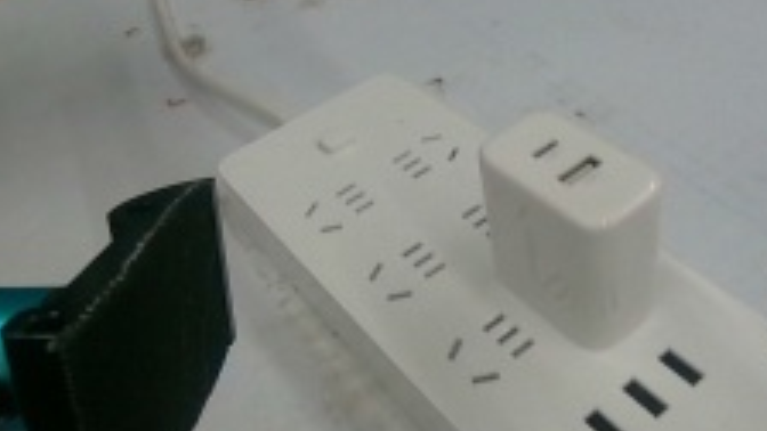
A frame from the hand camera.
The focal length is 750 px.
camera to the charger @ column 573, row 220 distance pls
=> Maybe 17.9 centimeters.
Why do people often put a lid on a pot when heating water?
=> A lid traps heat, so the water boils faster and uses less energy.
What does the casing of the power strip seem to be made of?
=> White plastic
i wonder if the charger @ column 573, row 220 is wider than 10 centimeters
Reply YES or NO.
=> NO
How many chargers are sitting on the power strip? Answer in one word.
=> One
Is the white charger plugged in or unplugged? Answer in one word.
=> Plugged
